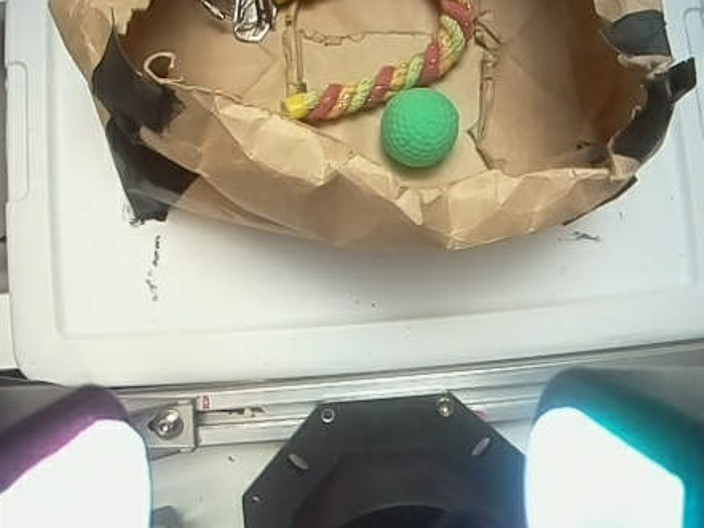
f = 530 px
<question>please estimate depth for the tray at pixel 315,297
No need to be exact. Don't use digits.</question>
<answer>Two hundred eighty-eight millimetres.</answer>
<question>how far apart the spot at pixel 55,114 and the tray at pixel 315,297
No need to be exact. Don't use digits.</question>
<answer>One hundred eighty-three millimetres.</answer>
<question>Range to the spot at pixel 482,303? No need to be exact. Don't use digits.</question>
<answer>Two hundred ninety-two millimetres.</answer>
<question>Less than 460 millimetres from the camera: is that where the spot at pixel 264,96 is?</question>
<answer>Yes.</answer>
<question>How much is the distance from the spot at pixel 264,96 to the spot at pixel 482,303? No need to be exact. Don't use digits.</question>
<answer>One hundred sixty-seven millimetres.</answer>
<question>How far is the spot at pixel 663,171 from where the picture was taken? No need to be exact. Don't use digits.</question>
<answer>Two hundred ninety-eight millimetres.</answer>
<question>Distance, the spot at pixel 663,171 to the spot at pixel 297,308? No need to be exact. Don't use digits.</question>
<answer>Two hundred twenty-one millimetres.</answer>
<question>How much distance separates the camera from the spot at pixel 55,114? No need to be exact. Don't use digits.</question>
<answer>Two hundred eighty-four millimetres.</answer>
